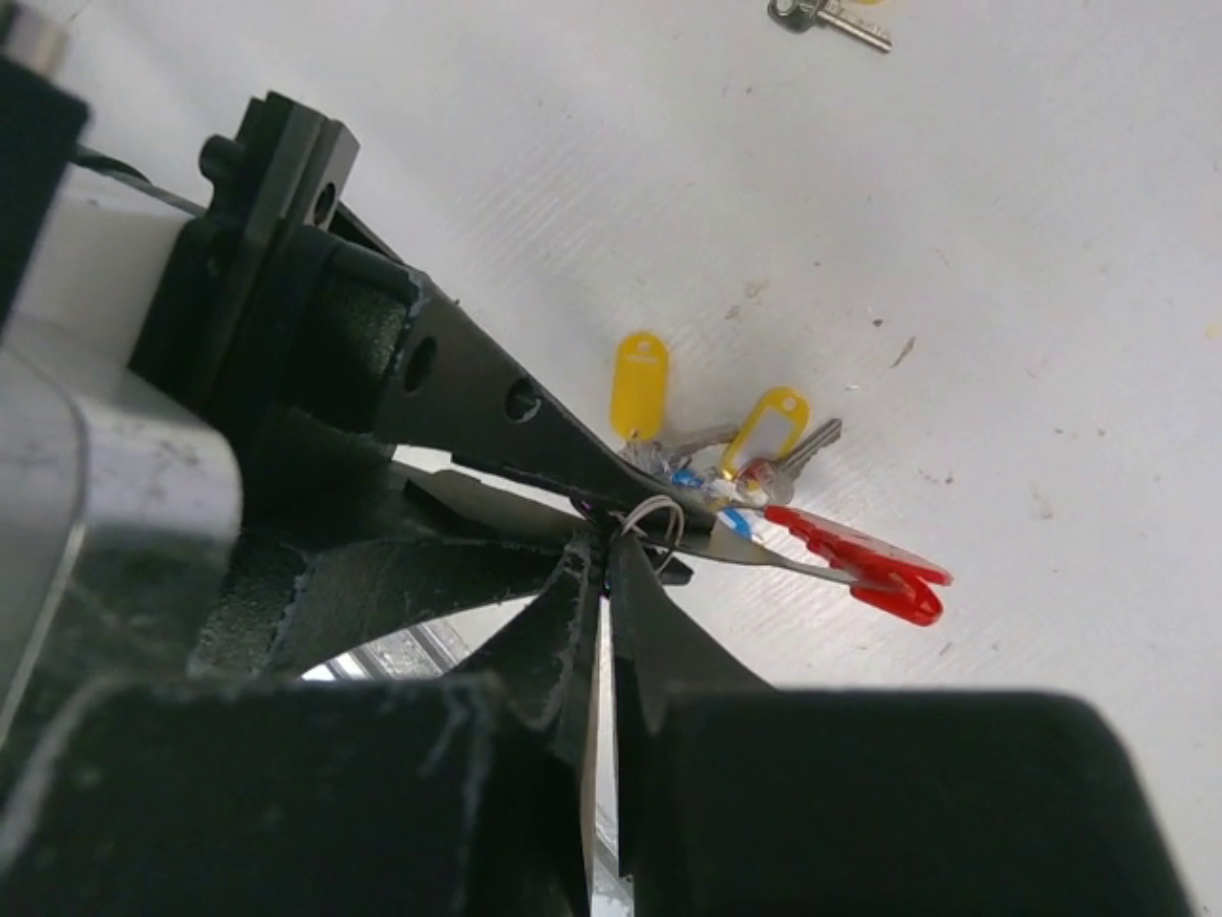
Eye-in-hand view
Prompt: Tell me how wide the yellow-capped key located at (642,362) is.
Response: Approx. 0.9 in.

